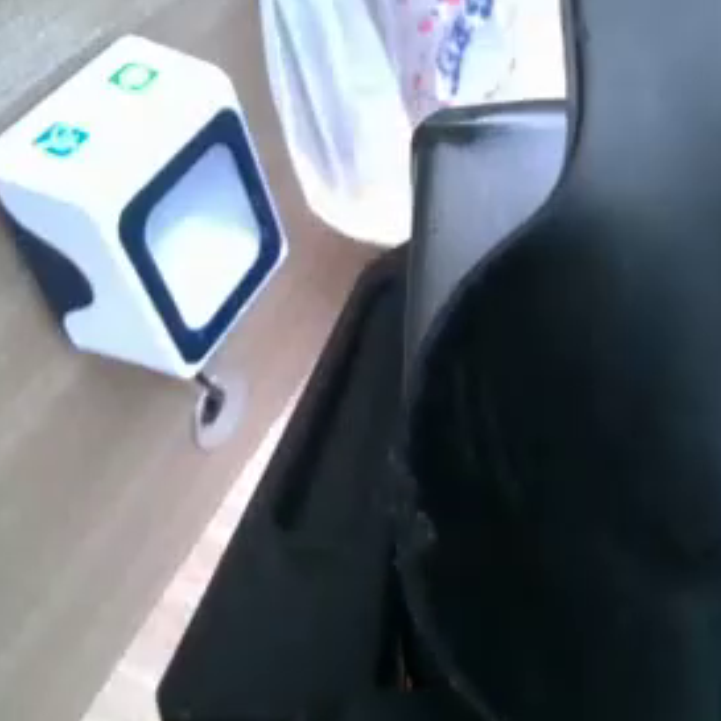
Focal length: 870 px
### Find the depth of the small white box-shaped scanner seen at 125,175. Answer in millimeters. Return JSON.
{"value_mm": 323}

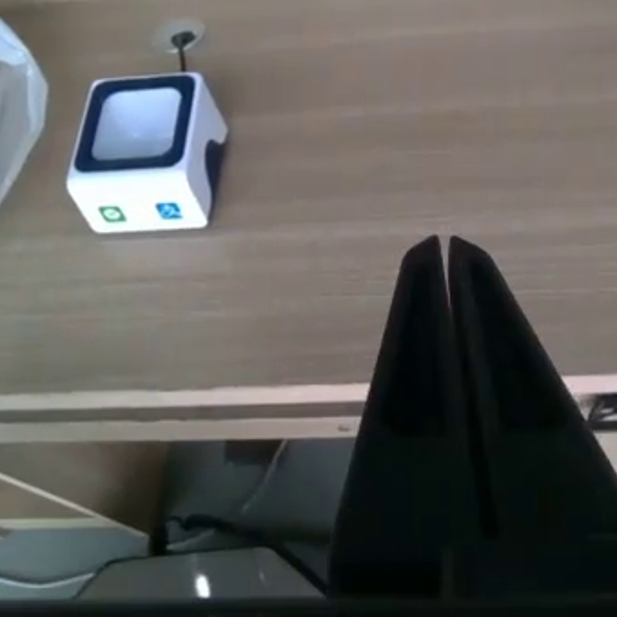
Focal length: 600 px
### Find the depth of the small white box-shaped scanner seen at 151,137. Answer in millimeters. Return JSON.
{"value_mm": 445}

